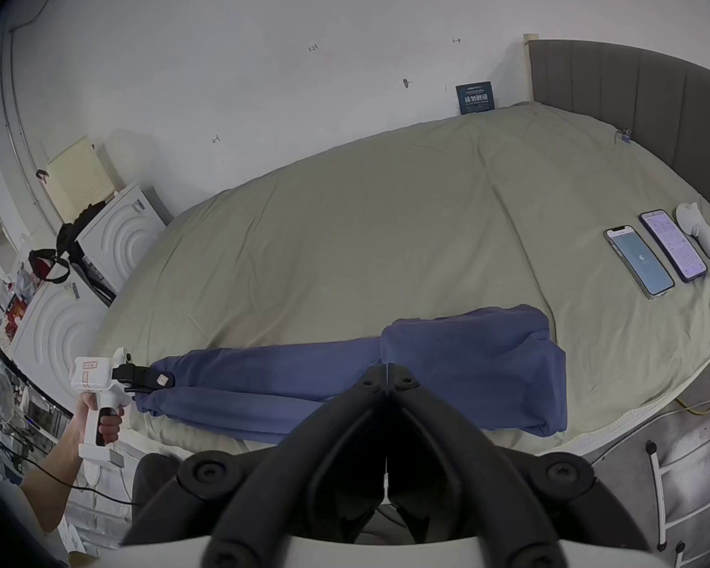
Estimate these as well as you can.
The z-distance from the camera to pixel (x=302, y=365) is 313 millimeters.
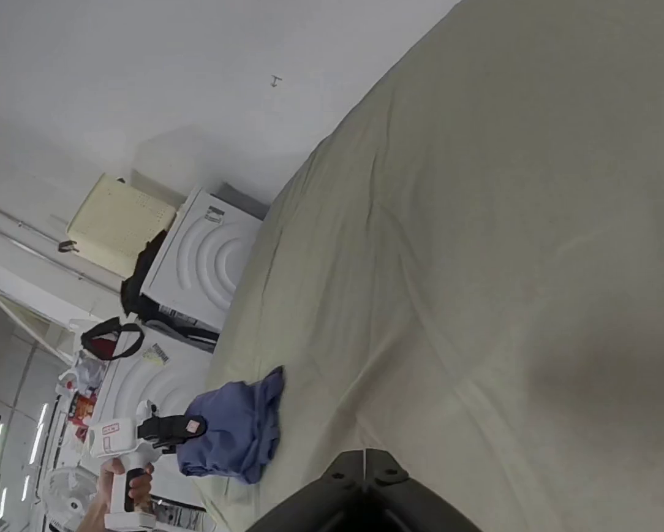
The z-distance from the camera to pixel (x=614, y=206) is 163 millimeters.
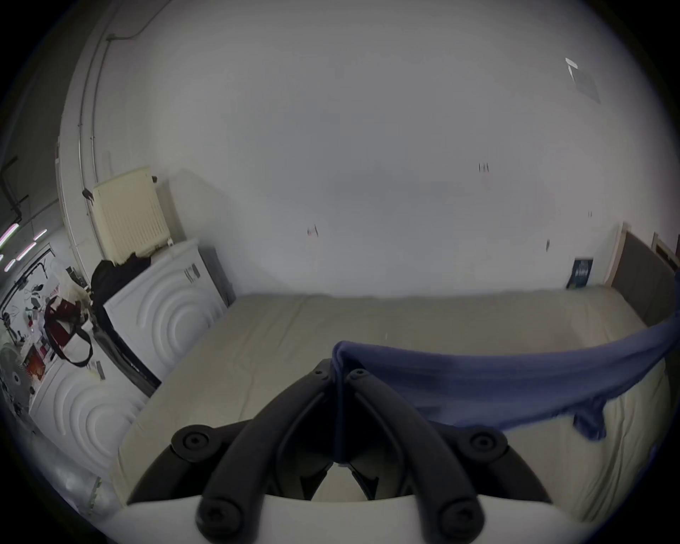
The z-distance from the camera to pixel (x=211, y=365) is 558 millimeters.
